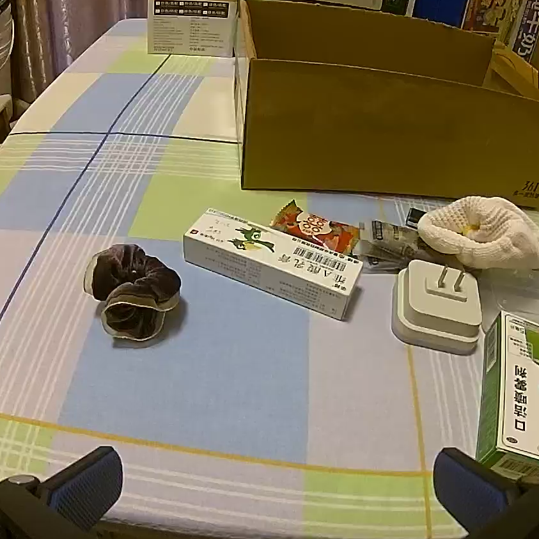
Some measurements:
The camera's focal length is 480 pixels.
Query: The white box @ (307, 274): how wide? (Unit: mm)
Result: 45 mm
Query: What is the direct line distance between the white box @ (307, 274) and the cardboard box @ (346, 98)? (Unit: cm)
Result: 15.7 cm
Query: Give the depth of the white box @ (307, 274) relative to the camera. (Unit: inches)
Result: 12.7 in
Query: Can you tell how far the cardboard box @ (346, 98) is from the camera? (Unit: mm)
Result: 351 mm
